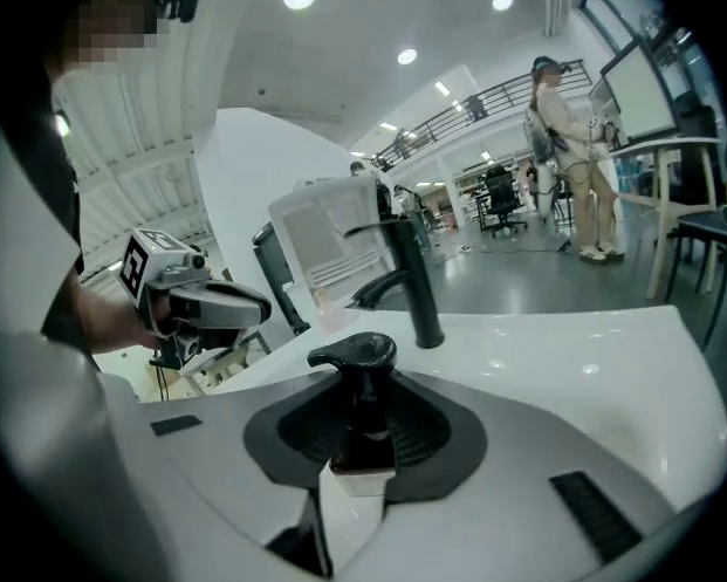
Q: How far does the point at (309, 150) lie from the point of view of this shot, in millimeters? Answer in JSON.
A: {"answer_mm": 2689}
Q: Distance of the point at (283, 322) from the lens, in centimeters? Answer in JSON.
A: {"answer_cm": 157}
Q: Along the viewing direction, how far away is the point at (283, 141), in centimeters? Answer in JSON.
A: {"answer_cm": 233}
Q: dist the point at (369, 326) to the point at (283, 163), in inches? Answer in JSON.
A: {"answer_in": 122}
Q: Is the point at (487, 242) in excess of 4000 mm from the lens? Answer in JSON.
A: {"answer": false}
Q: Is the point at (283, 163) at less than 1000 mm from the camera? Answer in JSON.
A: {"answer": false}
